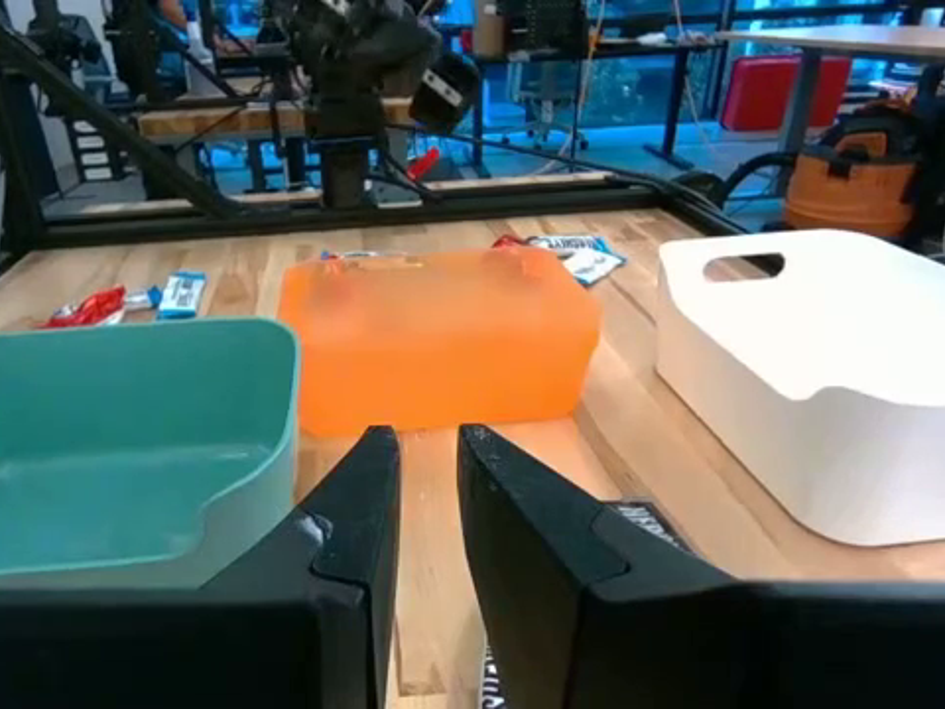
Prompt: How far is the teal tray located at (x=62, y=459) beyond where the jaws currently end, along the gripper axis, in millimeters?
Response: Approx. 214 millimeters

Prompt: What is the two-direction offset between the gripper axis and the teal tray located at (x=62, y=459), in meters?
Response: Left by 0.189 meters / down by 0.126 meters

